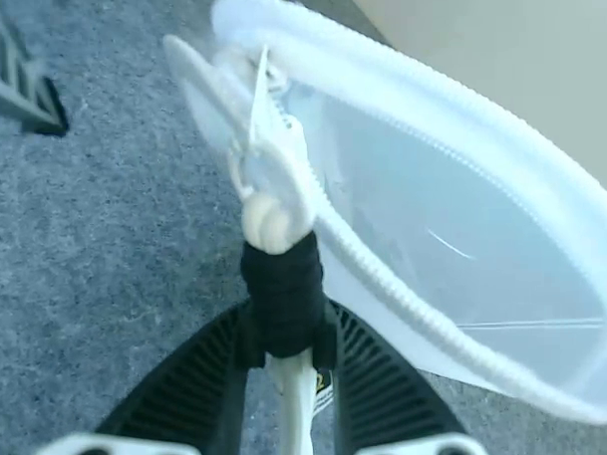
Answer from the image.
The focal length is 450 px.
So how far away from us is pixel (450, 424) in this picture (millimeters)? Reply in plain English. In this image, the depth of pixel (450, 424) is roughly 80 mm.
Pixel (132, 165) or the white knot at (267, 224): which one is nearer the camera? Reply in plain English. Comparing pixel (132, 165) with the white knot at (267, 224), the nearer to the camera is the white knot at (267, 224).
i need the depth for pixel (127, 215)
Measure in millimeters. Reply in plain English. Pixel (127, 215) lies at roughly 261 mm from the camera.
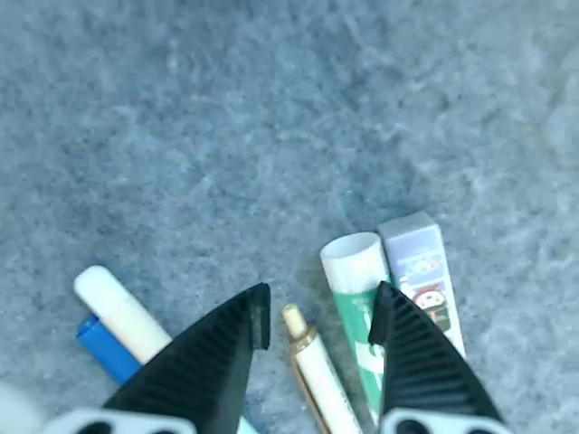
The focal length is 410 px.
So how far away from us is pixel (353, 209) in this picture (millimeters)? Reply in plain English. In this image, the depth of pixel (353, 209) is roughly 134 mm.
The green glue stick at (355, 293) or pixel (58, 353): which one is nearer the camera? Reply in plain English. Comparing the green glue stick at (355, 293) with pixel (58, 353), the nearer to the camera is the green glue stick at (355, 293).
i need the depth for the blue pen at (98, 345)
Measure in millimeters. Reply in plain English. The blue pen at (98, 345) lies at roughly 138 mm from the camera.
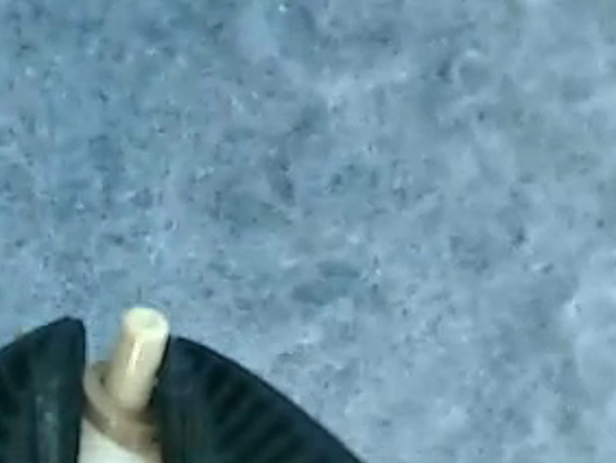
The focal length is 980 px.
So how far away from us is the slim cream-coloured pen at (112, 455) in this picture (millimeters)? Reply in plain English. In this image, the depth of the slim cream-coloured pen at (112, 455) is roughly 120 mm.
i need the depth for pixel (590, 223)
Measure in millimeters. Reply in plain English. Pixel (590, 223) lies at roughly 182 mm from the camera.
